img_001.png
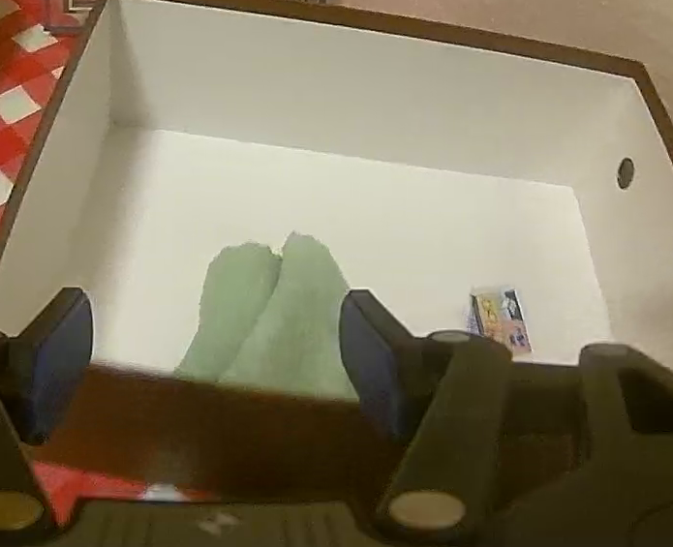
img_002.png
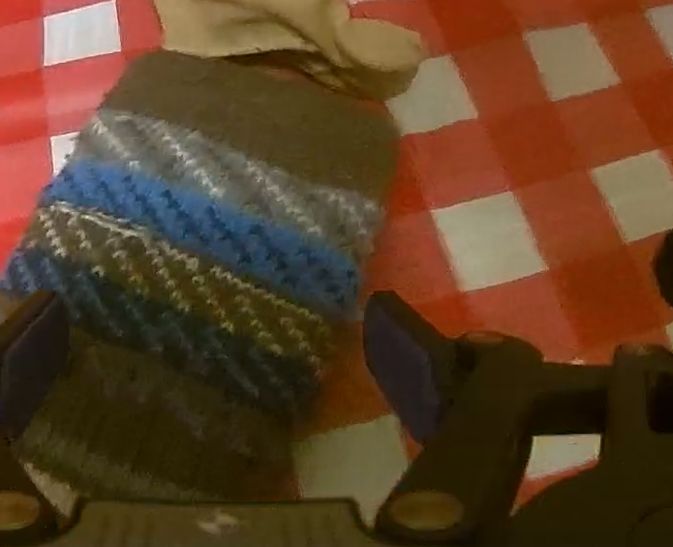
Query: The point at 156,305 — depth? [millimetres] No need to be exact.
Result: about 172 millimetres
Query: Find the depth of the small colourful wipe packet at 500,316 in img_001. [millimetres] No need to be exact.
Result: about 431 millimetres
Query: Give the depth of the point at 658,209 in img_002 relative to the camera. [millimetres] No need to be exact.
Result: about 210 millimetres
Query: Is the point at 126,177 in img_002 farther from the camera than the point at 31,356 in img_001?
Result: yes
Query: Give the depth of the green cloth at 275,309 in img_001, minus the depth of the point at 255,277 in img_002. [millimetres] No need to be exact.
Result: 190 millimetres
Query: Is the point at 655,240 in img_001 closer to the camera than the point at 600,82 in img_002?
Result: no
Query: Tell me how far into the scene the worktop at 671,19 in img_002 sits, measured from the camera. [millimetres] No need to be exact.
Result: about 241 millimetres
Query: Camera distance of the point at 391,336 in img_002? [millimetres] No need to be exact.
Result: about 123 millimetres
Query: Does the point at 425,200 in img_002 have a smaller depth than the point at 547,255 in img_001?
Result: yes
